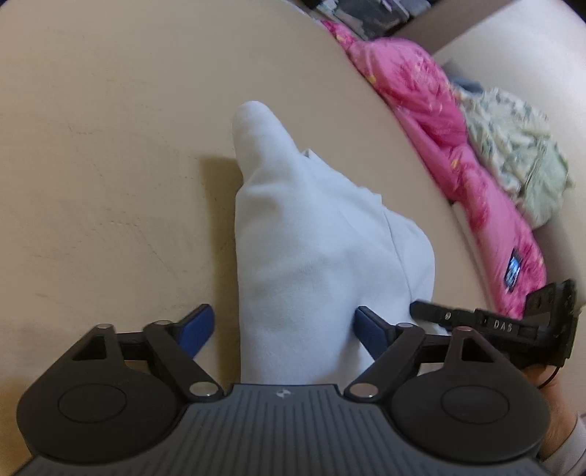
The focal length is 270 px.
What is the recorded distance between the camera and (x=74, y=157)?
118mm

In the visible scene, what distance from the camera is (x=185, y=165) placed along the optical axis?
0.17 meters

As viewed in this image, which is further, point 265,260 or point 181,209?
point 181,209

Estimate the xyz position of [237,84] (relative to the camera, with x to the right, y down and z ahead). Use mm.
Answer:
(-56, -180, 265)

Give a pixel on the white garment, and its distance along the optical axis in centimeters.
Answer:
(312,249), 13.2 centimeters

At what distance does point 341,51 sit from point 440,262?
0.99 meters

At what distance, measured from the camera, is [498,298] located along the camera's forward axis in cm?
75.8

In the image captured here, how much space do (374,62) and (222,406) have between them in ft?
4.00

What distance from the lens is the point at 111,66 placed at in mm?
158

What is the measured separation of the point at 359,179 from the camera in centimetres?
36.1

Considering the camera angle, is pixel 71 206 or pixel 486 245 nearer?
pixel 71 206

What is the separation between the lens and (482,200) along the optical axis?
2.684ft

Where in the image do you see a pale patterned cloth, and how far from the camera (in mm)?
[512, 153], 851 mm

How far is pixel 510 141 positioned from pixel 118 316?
56.41 inches

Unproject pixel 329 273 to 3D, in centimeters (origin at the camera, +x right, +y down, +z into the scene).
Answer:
(2.1, 1.4, 13.3)

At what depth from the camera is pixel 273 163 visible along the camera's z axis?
14.7cm

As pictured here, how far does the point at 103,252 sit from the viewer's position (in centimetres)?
11.5

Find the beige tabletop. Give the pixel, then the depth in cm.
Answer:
[110,146], 13.7 cm

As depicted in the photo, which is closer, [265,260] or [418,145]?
[265,260]

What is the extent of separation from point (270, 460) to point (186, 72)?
29.4 centimetres
